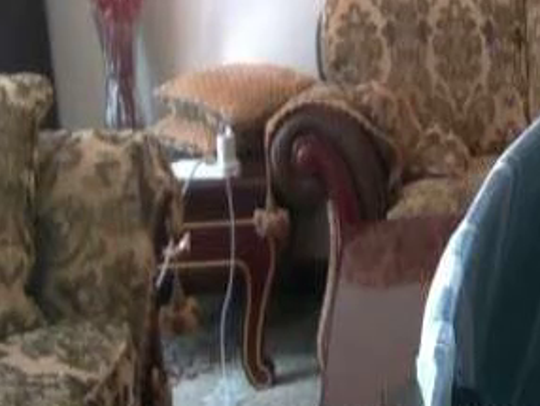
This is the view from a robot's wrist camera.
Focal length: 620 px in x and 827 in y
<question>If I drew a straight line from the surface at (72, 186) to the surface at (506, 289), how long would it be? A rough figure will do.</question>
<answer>1.1 meters.</answer>
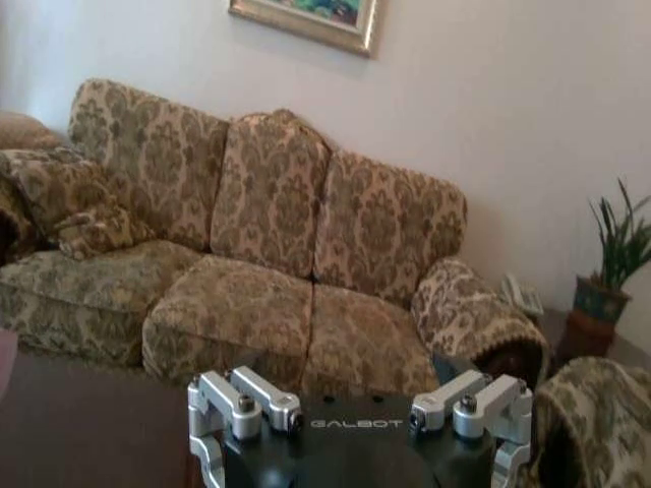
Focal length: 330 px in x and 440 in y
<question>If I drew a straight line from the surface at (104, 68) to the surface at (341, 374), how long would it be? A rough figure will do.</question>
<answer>1.9 meters.</answer>
